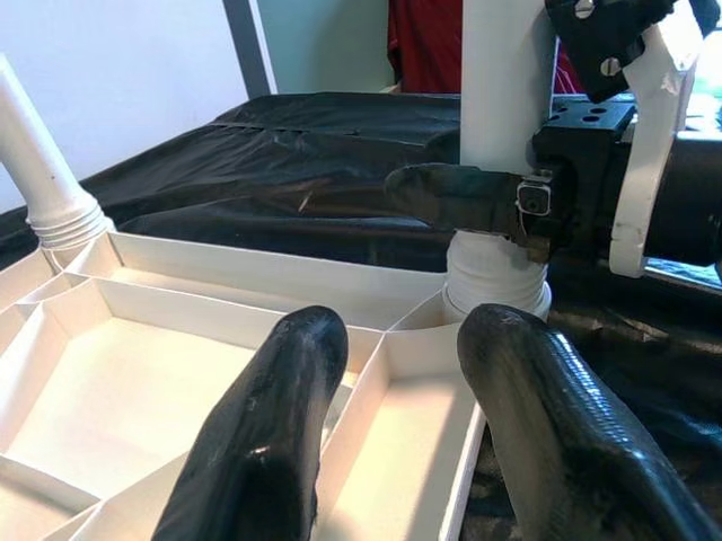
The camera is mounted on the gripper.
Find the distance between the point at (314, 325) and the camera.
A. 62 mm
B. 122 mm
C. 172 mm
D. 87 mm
D

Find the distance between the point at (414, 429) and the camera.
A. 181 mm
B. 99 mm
A

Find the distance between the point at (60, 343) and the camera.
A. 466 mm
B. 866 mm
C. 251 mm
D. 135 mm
C

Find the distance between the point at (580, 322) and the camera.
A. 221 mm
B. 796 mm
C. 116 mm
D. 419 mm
A

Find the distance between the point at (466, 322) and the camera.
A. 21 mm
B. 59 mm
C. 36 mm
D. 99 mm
D

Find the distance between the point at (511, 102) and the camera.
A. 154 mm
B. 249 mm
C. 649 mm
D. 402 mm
A

